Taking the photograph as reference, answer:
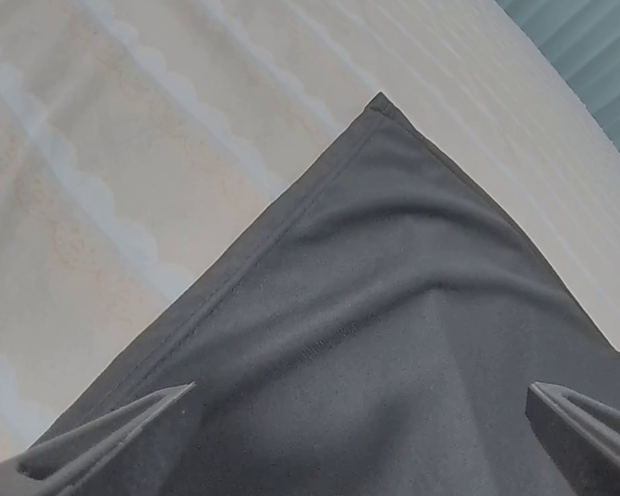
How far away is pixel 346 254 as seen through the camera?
189mm

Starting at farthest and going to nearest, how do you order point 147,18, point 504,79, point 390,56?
point 504,79
point 390,56
point 147,18

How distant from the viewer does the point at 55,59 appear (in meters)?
0.157

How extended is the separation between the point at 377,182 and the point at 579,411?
0.179 meters

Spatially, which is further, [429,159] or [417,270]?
[429,159]

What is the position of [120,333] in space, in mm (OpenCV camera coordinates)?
(-75, 34, 132)

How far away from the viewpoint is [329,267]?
18.1cm

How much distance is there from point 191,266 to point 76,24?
0.167m

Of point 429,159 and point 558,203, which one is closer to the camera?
point 429,159

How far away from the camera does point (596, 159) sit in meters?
0.636

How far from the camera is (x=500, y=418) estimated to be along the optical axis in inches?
7.49

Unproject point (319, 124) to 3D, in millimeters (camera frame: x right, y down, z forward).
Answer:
(6, -84, 230)

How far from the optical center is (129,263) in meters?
0.144

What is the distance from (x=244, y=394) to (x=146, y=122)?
0.461 ft

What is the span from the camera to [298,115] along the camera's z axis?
22.5cm

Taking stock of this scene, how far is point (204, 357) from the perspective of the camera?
0.138 meters

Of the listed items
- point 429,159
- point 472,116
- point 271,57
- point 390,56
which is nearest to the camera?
point 271,57

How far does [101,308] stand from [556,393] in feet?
0.517

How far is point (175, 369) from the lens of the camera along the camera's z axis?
0.132 meters

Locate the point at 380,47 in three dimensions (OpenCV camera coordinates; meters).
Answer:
(0.068, -0.205, 0.321)

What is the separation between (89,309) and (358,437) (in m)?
0.126

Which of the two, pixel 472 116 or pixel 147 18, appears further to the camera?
pixel 472 116

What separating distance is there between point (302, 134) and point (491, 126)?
281 millimetres
